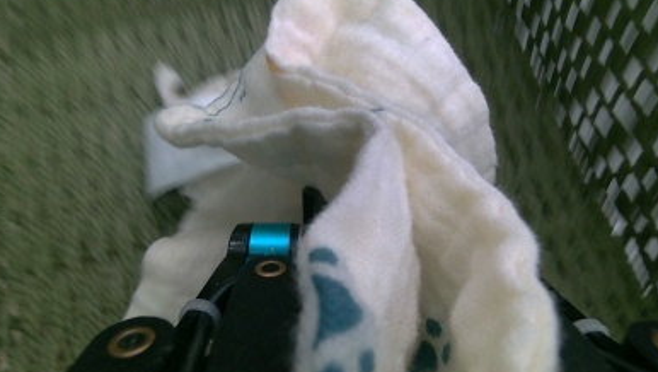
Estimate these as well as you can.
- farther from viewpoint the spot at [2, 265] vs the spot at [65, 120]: the spot at [65, 120]
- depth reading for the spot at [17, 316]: 5.3 inches
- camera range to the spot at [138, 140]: 6.3 inches
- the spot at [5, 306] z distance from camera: 5.3 inches
